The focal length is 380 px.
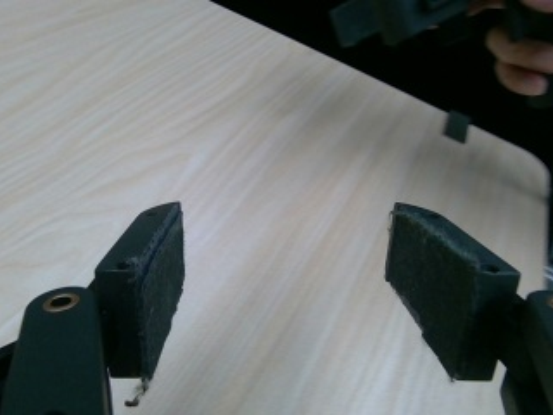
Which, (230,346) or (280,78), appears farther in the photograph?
(280,78)

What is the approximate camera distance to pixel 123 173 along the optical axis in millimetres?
222

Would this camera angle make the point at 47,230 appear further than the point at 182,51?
No

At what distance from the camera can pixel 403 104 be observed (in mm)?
357

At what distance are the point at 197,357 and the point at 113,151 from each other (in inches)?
5.55

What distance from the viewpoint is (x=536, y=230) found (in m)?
0.283

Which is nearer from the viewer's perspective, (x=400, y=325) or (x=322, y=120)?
(x=400, y=325)

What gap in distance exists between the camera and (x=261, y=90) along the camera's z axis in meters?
0.316

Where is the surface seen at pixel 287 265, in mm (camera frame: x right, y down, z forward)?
(6, 32, 209)

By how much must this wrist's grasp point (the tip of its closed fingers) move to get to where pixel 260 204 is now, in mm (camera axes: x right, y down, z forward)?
(-14, -8, 120)

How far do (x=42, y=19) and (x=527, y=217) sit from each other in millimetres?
427

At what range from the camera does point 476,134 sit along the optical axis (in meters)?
0.353

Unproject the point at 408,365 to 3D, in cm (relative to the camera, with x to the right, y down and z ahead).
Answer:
(6.5, 7.8, 18.8)

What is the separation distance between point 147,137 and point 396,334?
0.194m

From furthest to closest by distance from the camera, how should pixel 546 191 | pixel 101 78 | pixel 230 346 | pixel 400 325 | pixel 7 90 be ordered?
pixel 546 191 > pixel 101 78 > pixel 7 90 > pixel 400 325 > pixel 230 346

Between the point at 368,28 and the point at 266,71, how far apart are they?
121 millimetres

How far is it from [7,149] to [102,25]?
0.569ft

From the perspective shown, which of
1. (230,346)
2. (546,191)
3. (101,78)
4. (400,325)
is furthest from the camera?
(546,191)

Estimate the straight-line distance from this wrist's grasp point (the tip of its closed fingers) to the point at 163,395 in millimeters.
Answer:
95

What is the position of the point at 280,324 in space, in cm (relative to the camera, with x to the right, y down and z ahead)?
(0.2, 5.8, 18.5)

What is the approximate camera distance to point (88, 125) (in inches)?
9.49

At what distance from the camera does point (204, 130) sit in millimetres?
266

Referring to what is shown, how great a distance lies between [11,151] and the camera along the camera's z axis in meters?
0.212

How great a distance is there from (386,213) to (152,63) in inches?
8.75

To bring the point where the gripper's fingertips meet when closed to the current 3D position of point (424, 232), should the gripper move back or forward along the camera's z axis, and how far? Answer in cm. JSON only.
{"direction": "back", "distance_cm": 3.8}

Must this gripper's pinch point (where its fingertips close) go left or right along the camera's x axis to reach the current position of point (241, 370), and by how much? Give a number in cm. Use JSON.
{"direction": "left", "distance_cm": 1.9}

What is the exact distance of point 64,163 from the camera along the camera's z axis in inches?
8.50
